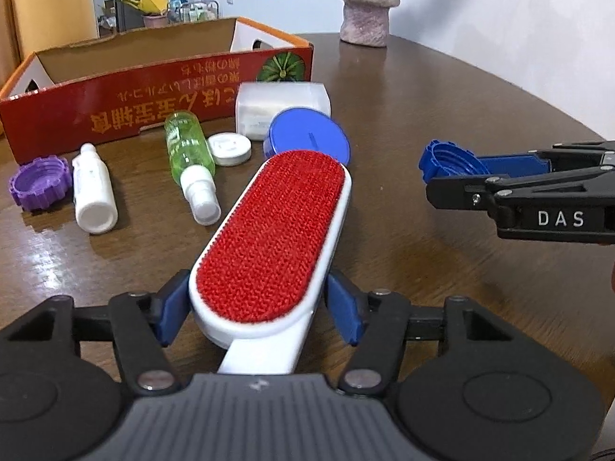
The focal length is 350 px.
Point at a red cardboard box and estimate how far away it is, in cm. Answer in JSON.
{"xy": [108, 89], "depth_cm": 28.9}
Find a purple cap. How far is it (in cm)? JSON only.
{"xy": [37, 174], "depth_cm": 25.7}
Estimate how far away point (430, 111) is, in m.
0.403
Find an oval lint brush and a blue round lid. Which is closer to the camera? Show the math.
Oval lint brush: pixel (255, 283), depth ≈ 13.1 cm
Blue round lid: pixel (297, 127), depth ≈ 25.6 cm
Depths: 13.1 < 25.6
Answer: oval lint brush
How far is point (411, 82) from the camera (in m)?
0.498
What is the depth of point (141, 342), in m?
0.074
